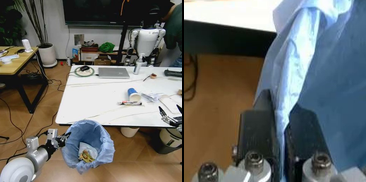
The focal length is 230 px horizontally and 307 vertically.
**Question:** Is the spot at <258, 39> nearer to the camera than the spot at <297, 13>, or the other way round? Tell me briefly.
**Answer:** The spot at <297, 13>, I think.

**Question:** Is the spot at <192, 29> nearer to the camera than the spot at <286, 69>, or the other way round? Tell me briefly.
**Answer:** The spot at <286, 69>, I think.

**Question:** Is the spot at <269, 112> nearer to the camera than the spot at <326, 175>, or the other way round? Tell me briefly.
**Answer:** The spot at <326, 175>, I think.

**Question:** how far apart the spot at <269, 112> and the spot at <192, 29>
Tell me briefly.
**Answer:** ~5.5 in

